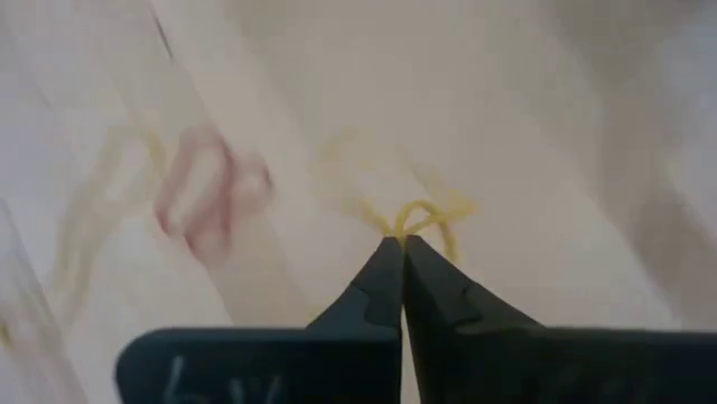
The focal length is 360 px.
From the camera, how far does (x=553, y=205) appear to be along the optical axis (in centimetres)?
22.7

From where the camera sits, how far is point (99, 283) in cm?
21.5

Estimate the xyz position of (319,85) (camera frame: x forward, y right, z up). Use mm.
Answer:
(238, -24, 75)

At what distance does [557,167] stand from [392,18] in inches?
5.80

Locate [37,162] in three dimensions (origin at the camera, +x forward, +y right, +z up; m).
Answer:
(0.227, -0.201, 0.024)

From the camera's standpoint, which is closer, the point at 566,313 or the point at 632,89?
the point at 566,313

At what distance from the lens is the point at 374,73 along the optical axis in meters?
0.24

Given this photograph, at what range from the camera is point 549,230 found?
0.22m

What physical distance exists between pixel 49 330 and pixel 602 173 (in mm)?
350

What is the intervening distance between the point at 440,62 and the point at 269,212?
15.0 cm

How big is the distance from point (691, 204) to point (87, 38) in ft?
1.34

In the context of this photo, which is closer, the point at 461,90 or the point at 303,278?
the point at 303,278

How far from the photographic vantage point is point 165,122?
232mm

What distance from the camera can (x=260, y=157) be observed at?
0.23 meters

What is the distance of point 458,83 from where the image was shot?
24.0cm

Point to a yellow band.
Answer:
(417,216)

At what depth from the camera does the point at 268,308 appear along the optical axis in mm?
214
